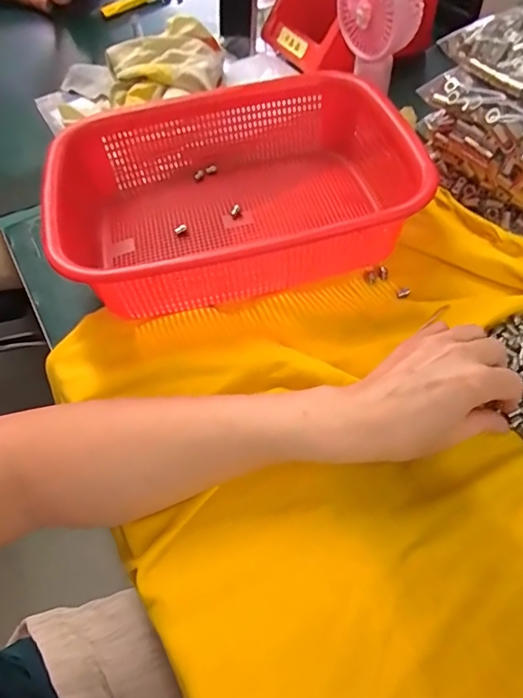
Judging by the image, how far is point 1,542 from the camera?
267mm

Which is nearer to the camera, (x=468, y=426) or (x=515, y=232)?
(x=468, y=426)

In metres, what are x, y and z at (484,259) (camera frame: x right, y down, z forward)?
(0.180, -0.072, 0.373)

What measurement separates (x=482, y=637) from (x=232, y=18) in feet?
2.333

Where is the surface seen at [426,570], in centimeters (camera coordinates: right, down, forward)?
(9.5, 12.7, 26.5)

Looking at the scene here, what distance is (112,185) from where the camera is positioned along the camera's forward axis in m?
0.444

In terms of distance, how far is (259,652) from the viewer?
24.7 cm

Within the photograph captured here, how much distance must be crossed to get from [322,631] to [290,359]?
0.534 ft

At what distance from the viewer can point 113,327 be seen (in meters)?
0.364

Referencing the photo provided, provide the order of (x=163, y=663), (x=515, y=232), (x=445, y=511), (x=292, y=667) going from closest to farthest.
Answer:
1. (x=292, y=667)
2. (x=445, y=511)
3. (x=515, y=232)
4. (x=163, y=663)

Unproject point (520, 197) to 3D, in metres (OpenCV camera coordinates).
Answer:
(0.197, -0.116, 0.352)

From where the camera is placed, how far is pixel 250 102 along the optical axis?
1.401 feet

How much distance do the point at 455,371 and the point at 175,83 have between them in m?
0.384

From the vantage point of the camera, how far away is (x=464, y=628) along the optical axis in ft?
0.817

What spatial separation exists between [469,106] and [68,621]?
566 millimetres

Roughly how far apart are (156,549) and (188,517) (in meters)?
0.026

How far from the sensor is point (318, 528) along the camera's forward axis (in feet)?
0.922

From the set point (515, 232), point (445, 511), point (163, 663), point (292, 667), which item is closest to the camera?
point (292, 667)

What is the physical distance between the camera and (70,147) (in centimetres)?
39.7

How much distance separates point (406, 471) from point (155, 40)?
483 millimetres

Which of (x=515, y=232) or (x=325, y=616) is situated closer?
(x=325, y=616)

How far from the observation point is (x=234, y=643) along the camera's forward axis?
250mm

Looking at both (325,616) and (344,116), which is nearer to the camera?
(325,616)
